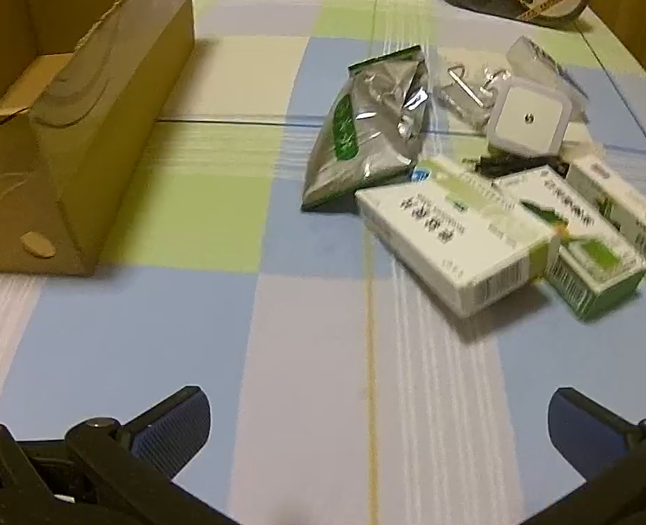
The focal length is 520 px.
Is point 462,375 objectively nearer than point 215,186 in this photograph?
Yes

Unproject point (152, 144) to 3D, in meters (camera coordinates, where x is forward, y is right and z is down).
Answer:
(0.413, -0.145, -0.098)

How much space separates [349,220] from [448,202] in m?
0.076

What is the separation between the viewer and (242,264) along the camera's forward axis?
0.328 metres

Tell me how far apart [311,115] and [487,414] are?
29.5cm

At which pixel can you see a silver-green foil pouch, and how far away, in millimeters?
[369, 129], 361 millimeters

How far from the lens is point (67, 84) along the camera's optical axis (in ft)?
0.833

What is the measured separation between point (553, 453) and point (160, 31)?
0.427 metres

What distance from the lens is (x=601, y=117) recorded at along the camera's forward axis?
0.470 m

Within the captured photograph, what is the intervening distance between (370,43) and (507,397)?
42.5 centimetres

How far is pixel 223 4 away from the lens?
0.611m

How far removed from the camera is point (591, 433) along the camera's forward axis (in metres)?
0.102

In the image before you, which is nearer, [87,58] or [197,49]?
[87,58]

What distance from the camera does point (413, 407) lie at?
0.264 meters

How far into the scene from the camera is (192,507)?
69mm

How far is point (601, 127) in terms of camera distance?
0.459 metres

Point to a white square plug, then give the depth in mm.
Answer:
(526, 119), 397 mm

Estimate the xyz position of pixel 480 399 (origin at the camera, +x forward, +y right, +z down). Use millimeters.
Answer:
(266, 84, 75)

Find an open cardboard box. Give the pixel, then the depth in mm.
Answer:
(7,115), 219 mm

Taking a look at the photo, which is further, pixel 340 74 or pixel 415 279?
pixel 340 74
